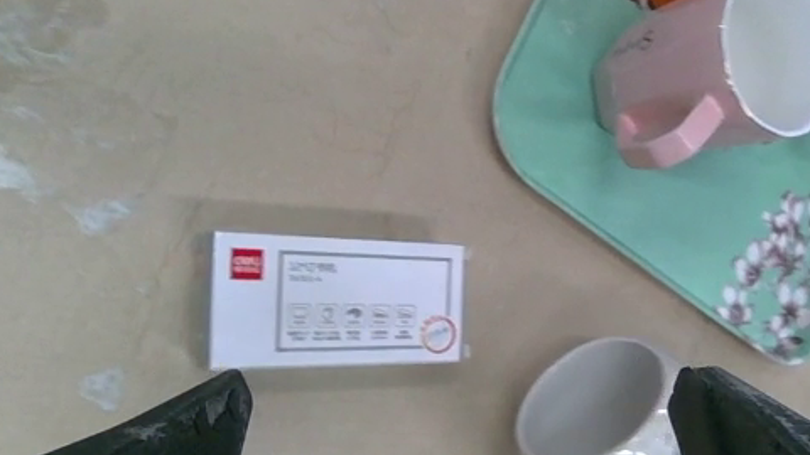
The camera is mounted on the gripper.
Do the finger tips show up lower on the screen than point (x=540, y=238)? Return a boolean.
True.
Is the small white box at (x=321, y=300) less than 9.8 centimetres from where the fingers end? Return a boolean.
False
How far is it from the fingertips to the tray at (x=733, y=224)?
37.2 centimetres.
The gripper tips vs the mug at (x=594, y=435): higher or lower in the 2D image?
Higher.
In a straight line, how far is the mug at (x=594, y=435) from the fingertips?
17.9 centimetres.
